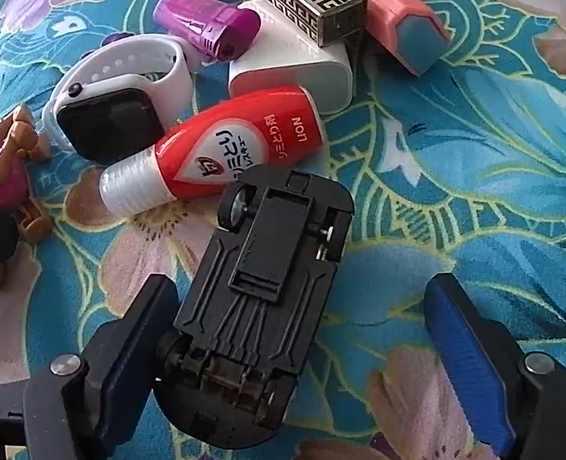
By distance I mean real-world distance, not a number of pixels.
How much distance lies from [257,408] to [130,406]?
29 millimetres

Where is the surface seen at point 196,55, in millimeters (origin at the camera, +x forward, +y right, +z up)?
(146, -33, 65)

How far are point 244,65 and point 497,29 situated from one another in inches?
4.57

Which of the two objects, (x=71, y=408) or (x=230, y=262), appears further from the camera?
(x=230, y=262)

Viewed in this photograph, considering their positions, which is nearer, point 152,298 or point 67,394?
point 67,394

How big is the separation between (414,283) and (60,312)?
0.115 m

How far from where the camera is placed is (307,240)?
106 millimetres

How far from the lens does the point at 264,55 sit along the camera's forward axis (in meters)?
0.130

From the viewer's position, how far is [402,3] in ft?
0.384

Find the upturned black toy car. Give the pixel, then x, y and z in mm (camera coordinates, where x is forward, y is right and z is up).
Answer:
[262, 311], at (100, -5, -20)

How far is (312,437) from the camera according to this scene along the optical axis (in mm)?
105

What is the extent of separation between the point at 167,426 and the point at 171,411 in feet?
0.070

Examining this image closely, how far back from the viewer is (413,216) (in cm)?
12.5

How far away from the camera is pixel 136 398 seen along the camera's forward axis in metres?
0.085

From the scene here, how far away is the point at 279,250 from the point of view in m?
0.103

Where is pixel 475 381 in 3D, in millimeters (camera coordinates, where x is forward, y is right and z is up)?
(77, 39, -33)

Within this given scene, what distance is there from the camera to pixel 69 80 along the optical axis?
140 millimetres

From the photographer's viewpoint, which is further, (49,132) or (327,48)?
(49,132)
